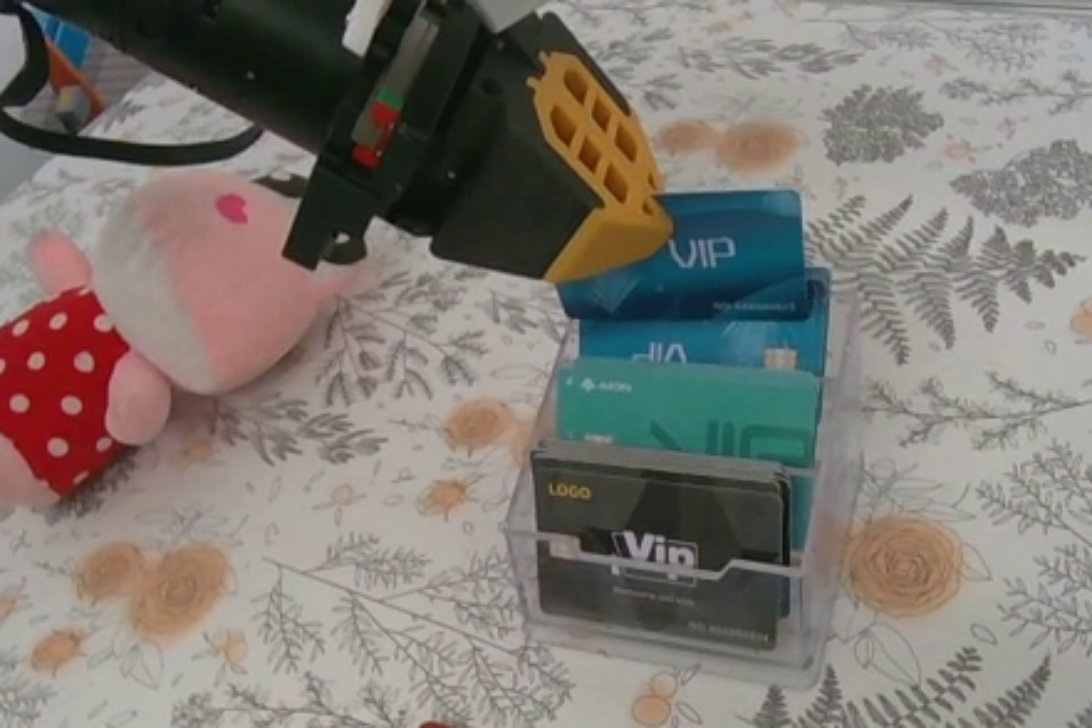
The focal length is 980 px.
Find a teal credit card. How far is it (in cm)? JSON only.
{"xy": [744, 412], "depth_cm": 32.1}
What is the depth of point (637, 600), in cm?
33.1
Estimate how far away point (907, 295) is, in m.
0.41
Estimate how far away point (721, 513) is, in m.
0.31
